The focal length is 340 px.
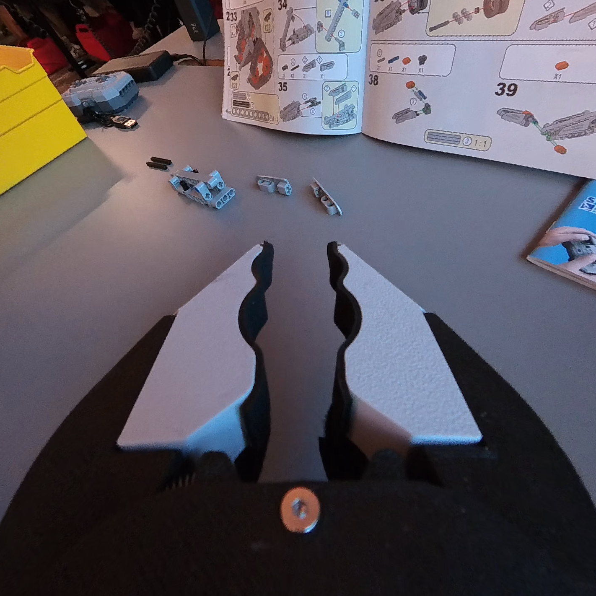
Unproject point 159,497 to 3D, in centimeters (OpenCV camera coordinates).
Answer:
(-2.1, 3.0, 5.5)

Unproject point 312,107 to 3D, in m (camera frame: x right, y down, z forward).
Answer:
(0.013, -0.168, 0.283)

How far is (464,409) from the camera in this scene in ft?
0.23

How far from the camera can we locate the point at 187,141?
1.214 feet

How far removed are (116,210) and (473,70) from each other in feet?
1.05

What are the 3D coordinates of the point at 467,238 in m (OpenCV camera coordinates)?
(0.106, -0.038, 0.204)

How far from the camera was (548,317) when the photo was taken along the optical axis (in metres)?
0.17

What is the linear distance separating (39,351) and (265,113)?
0.28 meters

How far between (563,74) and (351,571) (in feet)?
0.86

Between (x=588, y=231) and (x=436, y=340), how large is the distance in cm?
16.3

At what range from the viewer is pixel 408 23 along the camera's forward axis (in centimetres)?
21.9

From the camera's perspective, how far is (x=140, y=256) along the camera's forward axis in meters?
0.28

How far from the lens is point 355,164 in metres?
0.27

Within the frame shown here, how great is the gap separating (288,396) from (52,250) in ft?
0.91

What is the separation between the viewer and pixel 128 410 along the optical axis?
0.07 metres

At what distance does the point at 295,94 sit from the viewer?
287 mm

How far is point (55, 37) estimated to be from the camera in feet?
7.84

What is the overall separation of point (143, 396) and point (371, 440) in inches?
1.92
